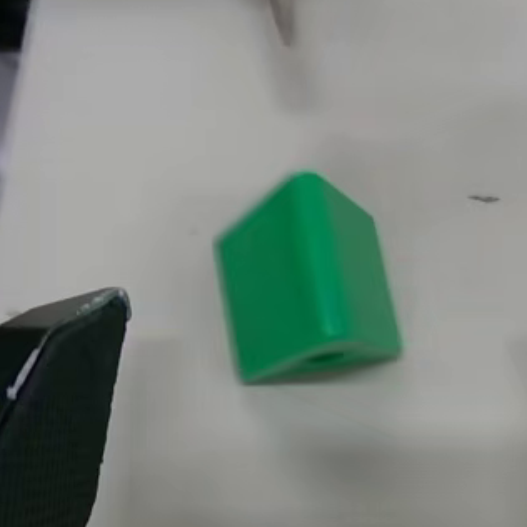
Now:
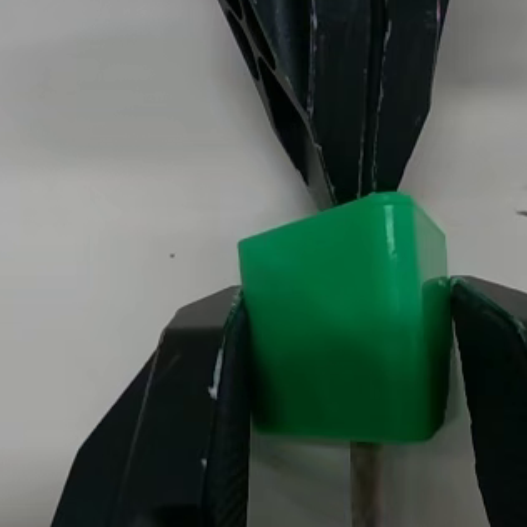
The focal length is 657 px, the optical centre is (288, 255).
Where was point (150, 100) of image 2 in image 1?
[169, 118]
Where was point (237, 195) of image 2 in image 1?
[240, 190]
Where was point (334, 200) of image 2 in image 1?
moved
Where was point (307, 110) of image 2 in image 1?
moved
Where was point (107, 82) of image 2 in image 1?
[135, 105]
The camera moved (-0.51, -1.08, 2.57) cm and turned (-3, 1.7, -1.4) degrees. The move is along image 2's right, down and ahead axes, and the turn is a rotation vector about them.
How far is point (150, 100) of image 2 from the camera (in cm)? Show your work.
Same point in image 1: (169, 118)
Lens distortion: small
Without the rotation = (169, 118) rotated by (3, -1.7, 1.4) degrees = (151, 78)
Parallax in y = 78 − 100 = -22 px
Pixels from centre = 78 − 255 = -177 px
Depth = (focal length × move down − pixels from centre × move ahead) / parallax = (657 × (-1.08) − (-177) × 2.57) / (-22) = (-709.56 − (-454.89)) / (-22) = -254.67 / (-22) = 11.6 cm
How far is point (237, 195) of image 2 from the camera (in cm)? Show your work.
Same point in image 1: (240, 190)
Lens distortion: small
Without the rotation = (240, 190) rotated by (3, -1.7, 1.4) degrees = (222, 153)
Parallax in y = 153 − 195 = -42 px
Pixels from centre = 153 − 255 = -102 px
Depth = (focal length × move down − pixels from centre × move ahead) / parallax = (657 × (-1.08) − (-102) × 2.57) / (-42) = (-709.56 − (-262.14)) / (-42) = -447.42 / (-42) = 10.7 cm
